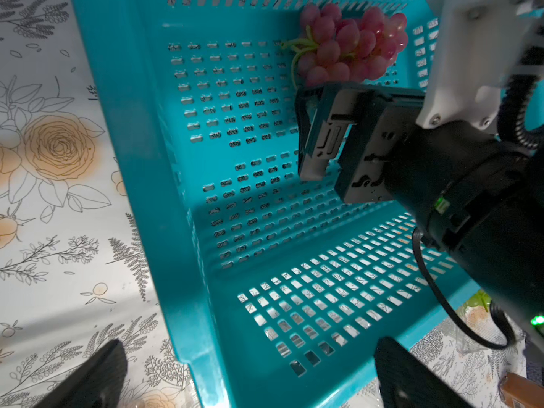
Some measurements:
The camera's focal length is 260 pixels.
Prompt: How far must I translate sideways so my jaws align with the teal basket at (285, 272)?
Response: right by 3.2 centimeters

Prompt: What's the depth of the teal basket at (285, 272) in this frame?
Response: 21.2 centimeters

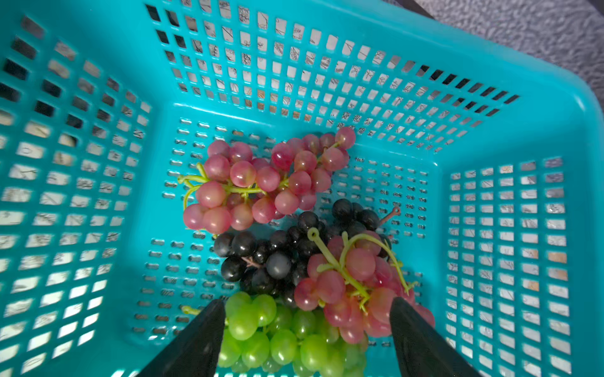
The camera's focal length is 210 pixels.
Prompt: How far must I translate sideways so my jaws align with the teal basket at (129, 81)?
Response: left by 13.0 centimeters

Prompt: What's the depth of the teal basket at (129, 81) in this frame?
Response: 15.4 centimeters

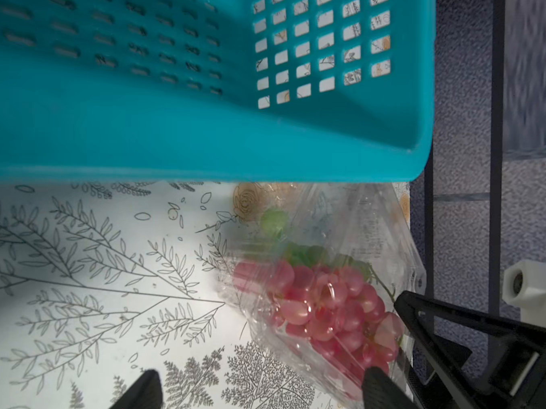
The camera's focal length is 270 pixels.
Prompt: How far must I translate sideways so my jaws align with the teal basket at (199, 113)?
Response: left by 1.0 centimeters

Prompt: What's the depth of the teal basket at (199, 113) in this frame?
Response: 4.4 centimeters

